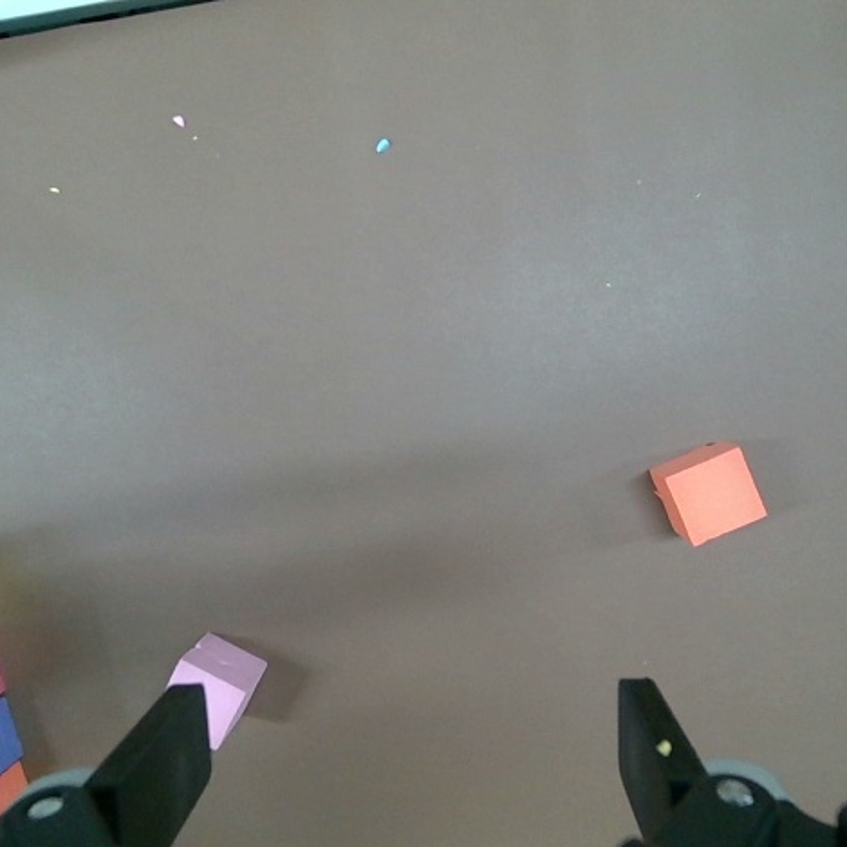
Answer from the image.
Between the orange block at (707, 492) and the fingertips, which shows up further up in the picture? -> the orange block at (707, 492)
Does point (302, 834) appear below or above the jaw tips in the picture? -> below
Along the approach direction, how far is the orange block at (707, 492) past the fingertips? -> approximately 14.5 inches
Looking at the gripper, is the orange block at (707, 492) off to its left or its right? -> right
